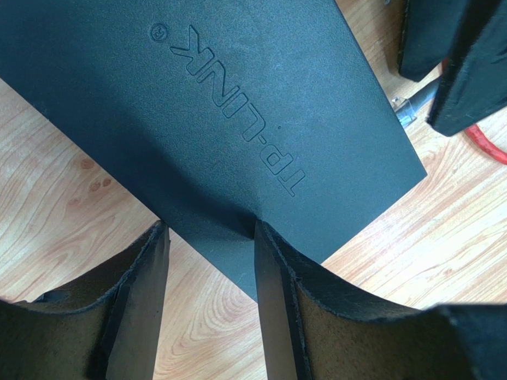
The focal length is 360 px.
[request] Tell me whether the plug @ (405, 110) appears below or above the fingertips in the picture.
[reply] The plug @ (405, 110) appears above the fingertips in the picture.
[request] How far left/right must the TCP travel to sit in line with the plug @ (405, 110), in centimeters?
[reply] For the fingers to line up with the plug @ (405, 110), the hand should shift 8.3 cm to the right.
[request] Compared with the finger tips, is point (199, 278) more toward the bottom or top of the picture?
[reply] Point (199, 278) is nearer the bottom of the picture than the finger tips.
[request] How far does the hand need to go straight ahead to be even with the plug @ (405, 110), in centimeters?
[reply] The plug @ (405, 110) lies ahead of the gripper tips, along the gripper axis, by 4.3 cm.
